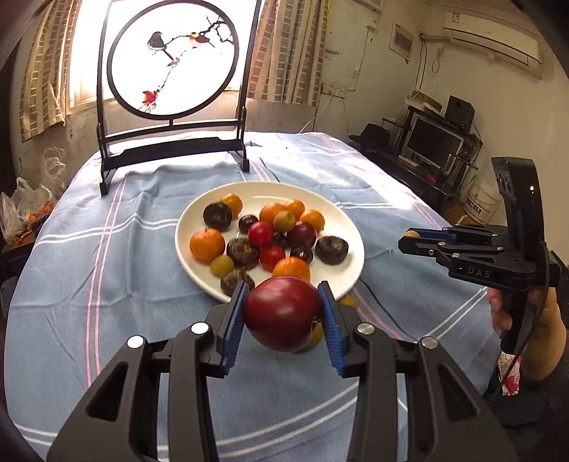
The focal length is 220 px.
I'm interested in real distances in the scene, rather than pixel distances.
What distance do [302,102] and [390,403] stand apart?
1.239 metres

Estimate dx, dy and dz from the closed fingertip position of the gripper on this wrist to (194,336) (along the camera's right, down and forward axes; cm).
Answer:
(-3.2, 0.3, -6.2)

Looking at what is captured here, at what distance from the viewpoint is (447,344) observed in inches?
7.98

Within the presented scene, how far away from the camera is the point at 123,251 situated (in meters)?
0.247

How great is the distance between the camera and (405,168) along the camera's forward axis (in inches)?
41.09

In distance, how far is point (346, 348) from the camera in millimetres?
67

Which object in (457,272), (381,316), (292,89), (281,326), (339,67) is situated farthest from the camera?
(339,67)

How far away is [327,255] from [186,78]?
464 millimetres

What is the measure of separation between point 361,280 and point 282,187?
211 mm

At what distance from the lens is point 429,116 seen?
3.729 feet

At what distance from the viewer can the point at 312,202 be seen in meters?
0.377

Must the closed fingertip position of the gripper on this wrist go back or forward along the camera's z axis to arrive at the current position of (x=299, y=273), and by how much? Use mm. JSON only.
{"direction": "forward", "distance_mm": 103}

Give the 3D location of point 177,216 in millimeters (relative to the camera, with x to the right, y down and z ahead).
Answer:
(-172, -28, 333)

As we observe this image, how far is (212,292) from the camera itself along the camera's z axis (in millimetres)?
200

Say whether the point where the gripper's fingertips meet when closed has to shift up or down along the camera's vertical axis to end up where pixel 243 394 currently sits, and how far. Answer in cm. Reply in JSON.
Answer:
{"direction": "down", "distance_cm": 11.1}

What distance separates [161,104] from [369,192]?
1.764 ft

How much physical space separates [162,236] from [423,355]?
329mm

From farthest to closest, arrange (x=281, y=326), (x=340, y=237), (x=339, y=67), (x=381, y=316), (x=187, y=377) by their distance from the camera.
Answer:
(x=339, y=67) → (x=340, y=237) → (x=381, y=316) → (x=281, y=326) → (x=187, y=377)

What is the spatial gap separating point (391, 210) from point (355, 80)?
4.080ft

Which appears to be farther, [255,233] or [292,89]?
[292,89]

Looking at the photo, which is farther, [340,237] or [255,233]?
[340,237]

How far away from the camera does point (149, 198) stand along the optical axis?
1.136 feet

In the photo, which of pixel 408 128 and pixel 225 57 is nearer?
pixel 225 57

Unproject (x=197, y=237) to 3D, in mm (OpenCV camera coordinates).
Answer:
(-99, 5, 244)

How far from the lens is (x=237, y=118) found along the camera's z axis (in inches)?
18.78

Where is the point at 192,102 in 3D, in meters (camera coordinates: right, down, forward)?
(-0.205, -0.297, 0.404)

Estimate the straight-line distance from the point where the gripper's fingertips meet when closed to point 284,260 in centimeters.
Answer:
11.0
